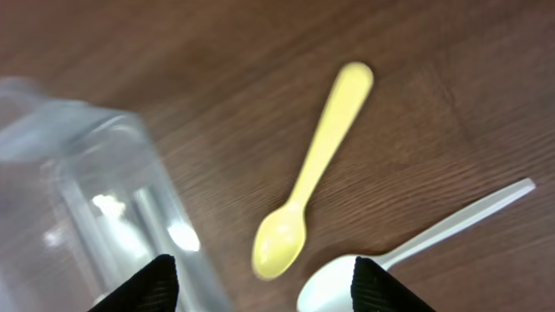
(1) depth of the spot at pixel (x=66, y=162) relative to the spot at pixel (x=512, y=268), how much more
(Unit: cm) Leave out the unit.
Solution: 6.0
(2) Figure out whether the spot at pixel (x=286, y=141) or the spot at pixel (x=21, y=102) is nearer the camera.
Solution: spot at pixel (x=286, y=141)
(3) Tell me the distance from the viewpoint to the spot at pixel (x=300, y=187). (Unit: cm) Leave out the unit.
Solution: 23.0
(4) If I'm looking through this camera, how far away is the spot at pixel (x=185, y=5) in cm? Leave out the unit.
Solution: 24.1
(5) what is distance of the spot at pixel (x=166, y=31) to the camera
(Unit: cm) Leave out the unit.
Solution: 24.5
(6) How far is the spot at pixel (x=286, y=141) away from the spot at pixel (x=185, y=5) in cm? Leave out the unit.
Solution: 12.7
(7) what is distance between the spot at pixel (x=300, y=187) and the spot at pixel (x=166, y=31)
(Unit: cm) Leave out the unit.
Solution: 15.5
(8) What is the true 3D distance from the spot at pixel (x=66, y=162) to the spot at pixel (x=512, y=268) in cm? Leave out the unit.
Solution: 33.9
